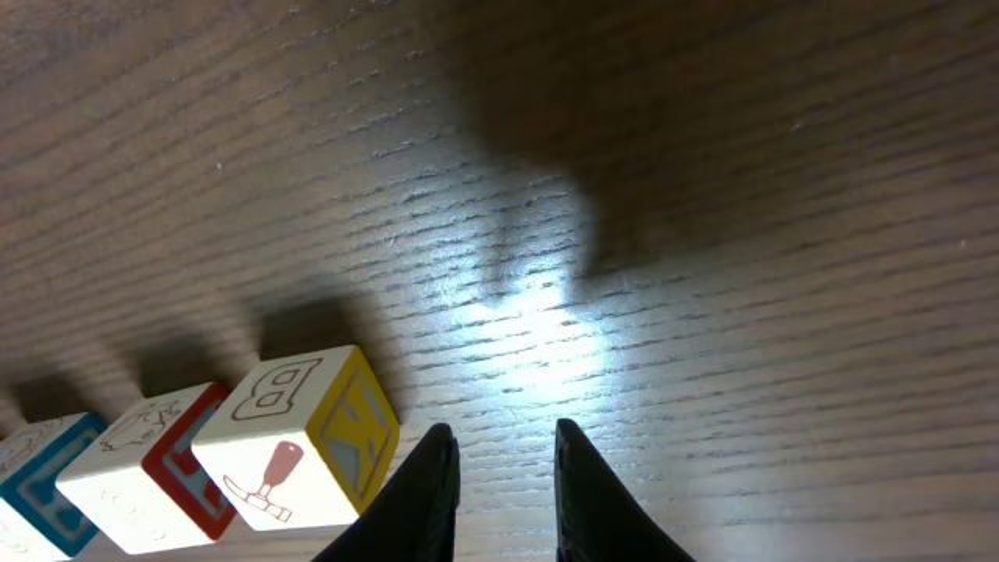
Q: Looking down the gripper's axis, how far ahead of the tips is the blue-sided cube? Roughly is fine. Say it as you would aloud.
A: two centimetres
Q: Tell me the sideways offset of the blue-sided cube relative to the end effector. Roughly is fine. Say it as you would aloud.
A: twelve centimetres to the left
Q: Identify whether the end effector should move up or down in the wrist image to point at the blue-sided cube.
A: down
